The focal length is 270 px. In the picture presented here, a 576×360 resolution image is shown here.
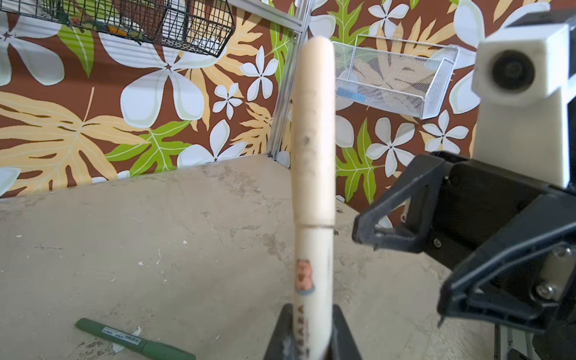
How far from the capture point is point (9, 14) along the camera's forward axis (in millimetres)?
402

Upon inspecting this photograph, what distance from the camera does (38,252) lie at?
1.286 feet

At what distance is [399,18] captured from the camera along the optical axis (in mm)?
610

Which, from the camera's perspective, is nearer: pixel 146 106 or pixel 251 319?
pixel 251 319

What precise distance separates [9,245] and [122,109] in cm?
27.6

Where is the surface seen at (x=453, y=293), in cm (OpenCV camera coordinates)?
(6.6, 4.2, 10.1)

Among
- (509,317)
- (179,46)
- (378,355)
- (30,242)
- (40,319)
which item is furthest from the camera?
(179,46)

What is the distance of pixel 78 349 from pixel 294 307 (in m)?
0.339

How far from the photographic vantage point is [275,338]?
0.256ft

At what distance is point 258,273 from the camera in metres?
0.443

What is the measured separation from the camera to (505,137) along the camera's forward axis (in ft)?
0.481

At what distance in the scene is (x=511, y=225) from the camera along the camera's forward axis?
0.115 meters

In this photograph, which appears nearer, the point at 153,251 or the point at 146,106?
the point at 153,251

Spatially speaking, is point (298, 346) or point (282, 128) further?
point (282, 128)

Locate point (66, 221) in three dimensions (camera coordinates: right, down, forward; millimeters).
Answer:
(-342, 60, 449)

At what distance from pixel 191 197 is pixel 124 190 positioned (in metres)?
0.122

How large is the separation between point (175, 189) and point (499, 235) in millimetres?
586

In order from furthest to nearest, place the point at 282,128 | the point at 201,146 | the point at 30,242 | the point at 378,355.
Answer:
the point at 282,128
the point at 201,146
the point at 30,242
the point at 378,355

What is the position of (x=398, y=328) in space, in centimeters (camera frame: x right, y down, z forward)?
(17.5, 21.8, 41.2)

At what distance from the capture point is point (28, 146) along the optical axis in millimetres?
484

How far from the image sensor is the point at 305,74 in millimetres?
81

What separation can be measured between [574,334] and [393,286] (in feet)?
0.801

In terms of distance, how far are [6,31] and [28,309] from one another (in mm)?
359
